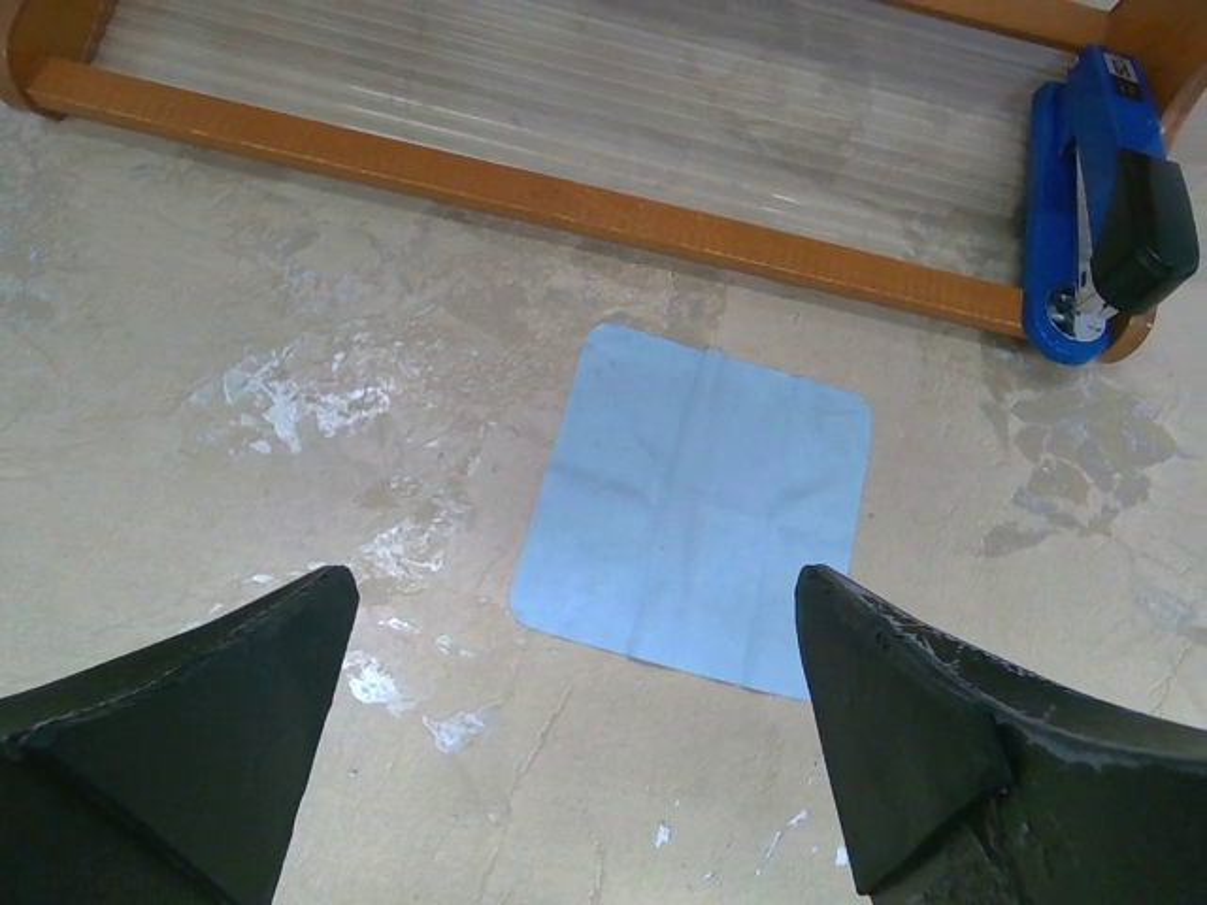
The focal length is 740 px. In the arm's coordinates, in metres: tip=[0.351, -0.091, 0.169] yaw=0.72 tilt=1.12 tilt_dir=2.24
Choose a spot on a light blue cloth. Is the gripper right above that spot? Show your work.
Light blue cloth: pixel (706, 472)
Where the gripper would land: (546, 625)
Gap right in the image ≈ 0.065 m
Gap up in the image ≈ 0.064 m
Image right, in the arm's axes = (cos(yaw), sin(yaw)) = (cos(0.72), sin(0.72)) = (0.752, 0.659)
Image up, in the arm's axes = (-sin(yaw), cos(yaw)) = (-0.659, 0.752)
Move = gap right × image right + gap up × image up = 0.065 × (0.752, 0.659) + 0.064 × (-0.659, 0.752) = (0.007, 0.091) m
Goal = tip + move = (0.351, -0.091) + (0.007, 0.091) = (0.358, 0.000) m
Length of the move = √(0.007² + 0.091²) = 0.091 m
Lined up (within 0.02 m)? 0.091 ≥ 0.02, so no
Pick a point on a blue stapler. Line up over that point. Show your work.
Blue stapler: pixel (1113, 240)
Where the gripper would land: (546, 625)
Gap right in the image ≈ 0.211 m
Gap up in the image ≈ 0.141 m
Image right, in the arm's axes = (cos(yaw), sin(yaw)) = (cos(0.72), sin(0.72)) = (0.752, 0.659)
Image up, in the arm's axes = (-sin(yaw), cos(yaw)) = (-0.659, 0.752)
Move = gap right × image right + gap up × image up = 0.211 × (0.752, 0.659) + 0.141 × (-0.659, 0.752) = (0.066, 0.245) m
Goal = tip + move = (0.351, -0.091) + (0.066, 0.245) = (0.417, 0.154) m
Length of the move = √(0.066² + 0.245²) = 0.254 m
Already lined up (within 0.02 m)? 0.254 ≥ 0.02, so no
